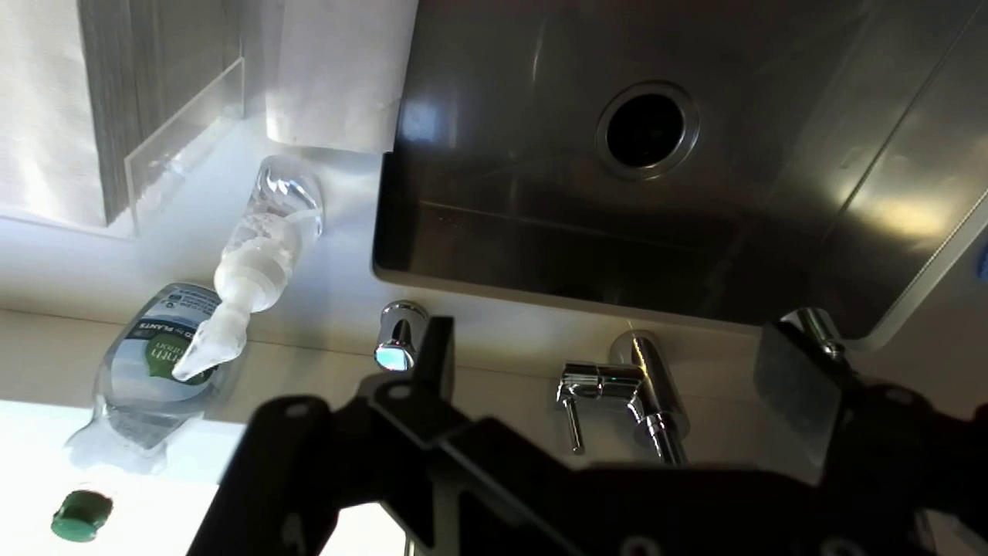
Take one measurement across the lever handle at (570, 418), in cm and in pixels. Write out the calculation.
Real size ≈ 5.2 cm
Opposite edges: (566, 396), (578, 454)
Size in pixels = √((578 − 566)² + (454 − 396)²) = 59 px
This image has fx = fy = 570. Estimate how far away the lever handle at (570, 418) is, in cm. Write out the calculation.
Distance = focal length × real size ÷ size in pixels = 570 × 5.2 ÷ 59 = 50.2 cm
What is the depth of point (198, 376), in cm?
46.4
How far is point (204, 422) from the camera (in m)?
0.493
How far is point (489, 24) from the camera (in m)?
0.568
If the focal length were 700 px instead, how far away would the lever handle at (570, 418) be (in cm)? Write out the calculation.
Distance = focal length × real size ÷ size in pixels = 700 × 5.2 ÷ 59 = 61.7 cm
